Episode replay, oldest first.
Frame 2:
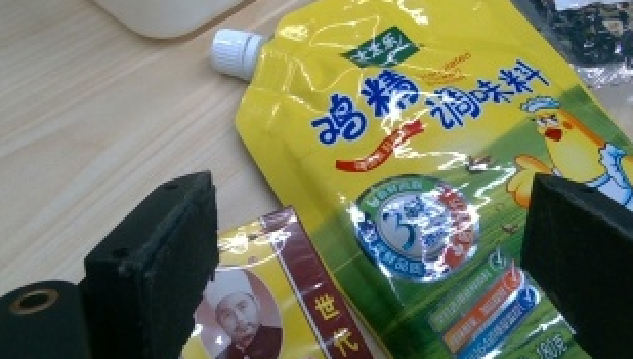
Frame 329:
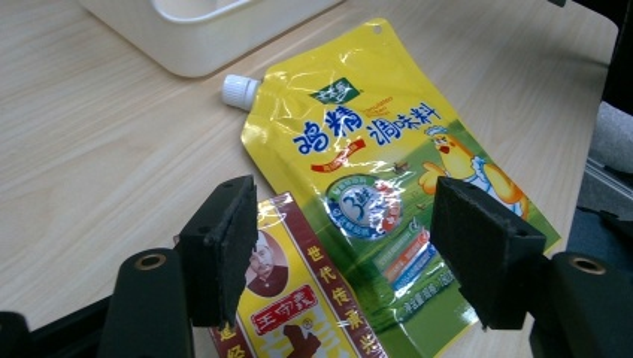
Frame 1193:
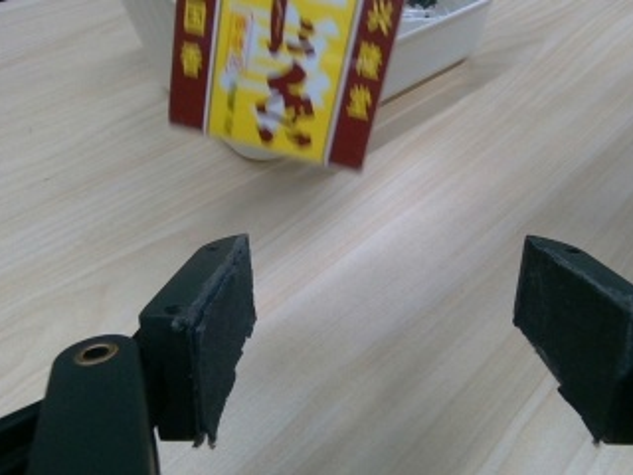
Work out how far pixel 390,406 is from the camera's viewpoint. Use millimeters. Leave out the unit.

172

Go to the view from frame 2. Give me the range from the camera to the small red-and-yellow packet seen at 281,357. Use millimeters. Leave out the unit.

122

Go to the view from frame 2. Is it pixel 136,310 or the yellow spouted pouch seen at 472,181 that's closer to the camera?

pixel 136,310

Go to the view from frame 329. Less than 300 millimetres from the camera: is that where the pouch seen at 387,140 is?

yes

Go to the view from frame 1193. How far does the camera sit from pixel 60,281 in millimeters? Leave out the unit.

214

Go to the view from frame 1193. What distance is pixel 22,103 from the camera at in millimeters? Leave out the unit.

305

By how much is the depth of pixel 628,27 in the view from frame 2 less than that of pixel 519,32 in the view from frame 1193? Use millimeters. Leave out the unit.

127

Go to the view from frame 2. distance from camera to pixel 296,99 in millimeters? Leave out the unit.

187

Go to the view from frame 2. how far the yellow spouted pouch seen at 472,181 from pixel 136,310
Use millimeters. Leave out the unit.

126

